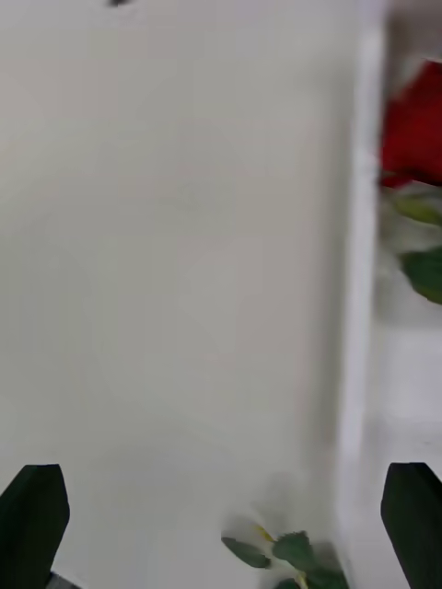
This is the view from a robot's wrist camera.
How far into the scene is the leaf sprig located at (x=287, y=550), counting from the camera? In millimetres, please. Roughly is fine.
Maybe 249 mm.

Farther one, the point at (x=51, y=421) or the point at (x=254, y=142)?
The more distant is the point at (x=51, y=421).

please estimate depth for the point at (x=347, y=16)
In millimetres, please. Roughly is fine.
Depth: 265 mm.

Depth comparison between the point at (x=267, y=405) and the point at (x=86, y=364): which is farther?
My answer is the point at (x=86, y=364).

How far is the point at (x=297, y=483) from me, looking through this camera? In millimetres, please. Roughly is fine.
277 mm or so.

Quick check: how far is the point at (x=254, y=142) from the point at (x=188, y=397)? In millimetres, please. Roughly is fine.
The distance is about 221 mm.

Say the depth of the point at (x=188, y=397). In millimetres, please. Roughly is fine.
Close to 314 mm.

